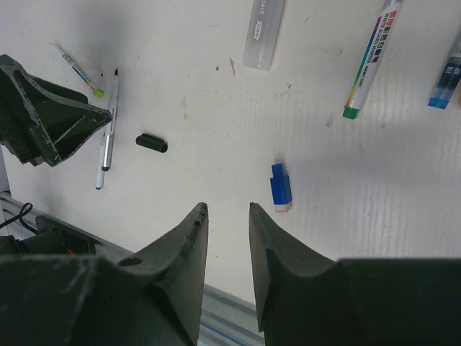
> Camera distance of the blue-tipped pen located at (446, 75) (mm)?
160 mm.
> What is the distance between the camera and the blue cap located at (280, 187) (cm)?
23.0 cm.
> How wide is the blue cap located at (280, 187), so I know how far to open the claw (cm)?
1.7 cm.
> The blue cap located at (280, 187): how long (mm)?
41 mm.
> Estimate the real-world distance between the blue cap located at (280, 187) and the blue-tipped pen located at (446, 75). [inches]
5.0 in.
